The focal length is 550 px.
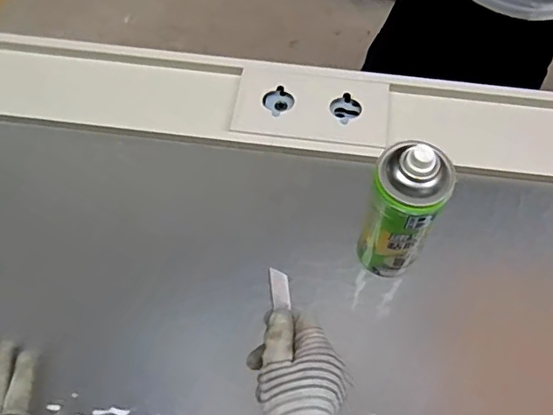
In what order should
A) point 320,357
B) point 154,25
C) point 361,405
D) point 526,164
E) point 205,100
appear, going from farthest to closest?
point 154,25
point 205,100
point 526,164
point 361,405
point 320,357

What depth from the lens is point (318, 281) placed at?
568 millimetres

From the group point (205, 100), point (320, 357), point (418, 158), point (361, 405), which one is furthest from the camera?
point (205, 100)

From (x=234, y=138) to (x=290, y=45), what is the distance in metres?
1.508

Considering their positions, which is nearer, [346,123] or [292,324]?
[292,324]

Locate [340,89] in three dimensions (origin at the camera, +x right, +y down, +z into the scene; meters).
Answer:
(0.079, -0.144, 0.665)

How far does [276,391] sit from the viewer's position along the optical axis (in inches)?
17.70

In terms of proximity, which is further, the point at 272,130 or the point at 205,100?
the point at 205,100

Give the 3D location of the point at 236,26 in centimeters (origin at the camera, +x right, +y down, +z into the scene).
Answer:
(-14.8, -67.6, 205.8)

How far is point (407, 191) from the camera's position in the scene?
0.437m

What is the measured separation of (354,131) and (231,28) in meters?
1.550

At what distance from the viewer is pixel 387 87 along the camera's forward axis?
0.662m

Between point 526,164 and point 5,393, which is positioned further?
point 526,164

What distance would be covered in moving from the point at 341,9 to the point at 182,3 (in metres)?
0.610

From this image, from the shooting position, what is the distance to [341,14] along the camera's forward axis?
204.1cm

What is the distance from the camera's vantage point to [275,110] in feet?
2.158

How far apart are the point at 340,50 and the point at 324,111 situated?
1.470m

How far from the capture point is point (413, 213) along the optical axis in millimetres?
429

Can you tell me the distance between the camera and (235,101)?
663mm

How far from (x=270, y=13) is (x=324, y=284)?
168.7 centimetres

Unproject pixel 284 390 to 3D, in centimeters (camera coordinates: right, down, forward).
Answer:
(0.7, 14.9, 44.9)

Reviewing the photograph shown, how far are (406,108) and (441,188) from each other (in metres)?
0.235

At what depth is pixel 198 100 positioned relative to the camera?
2.771 feet
